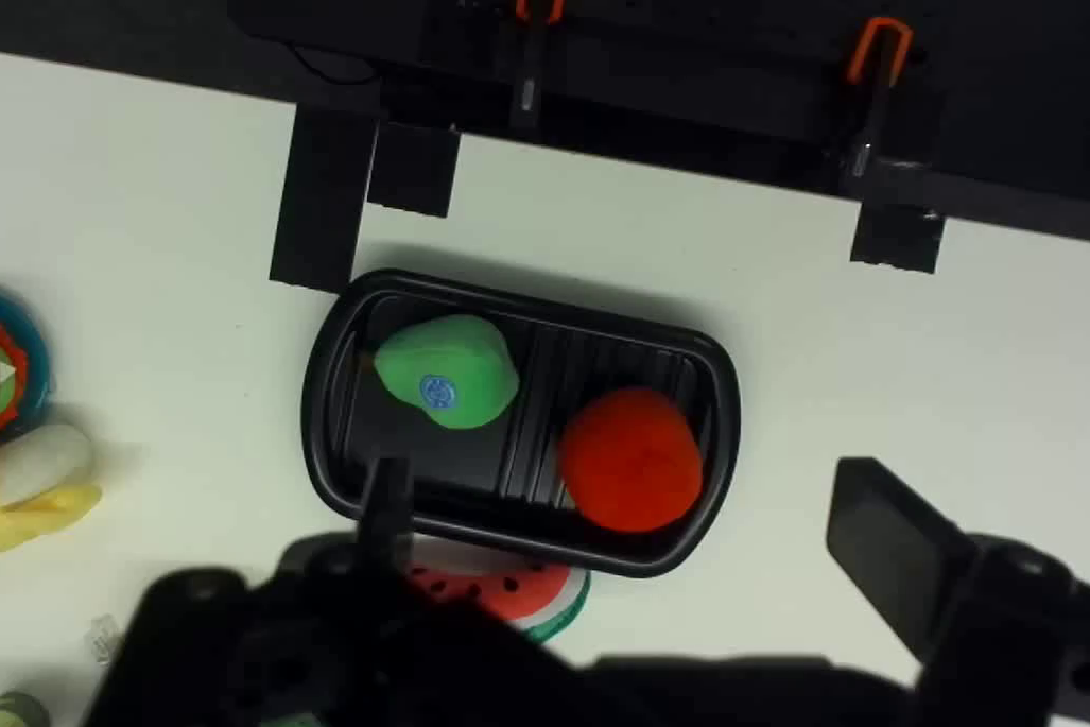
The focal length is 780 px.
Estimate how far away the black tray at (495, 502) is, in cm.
45.9
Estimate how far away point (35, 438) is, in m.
0.476
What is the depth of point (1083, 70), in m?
0.476
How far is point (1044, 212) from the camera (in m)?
0.492
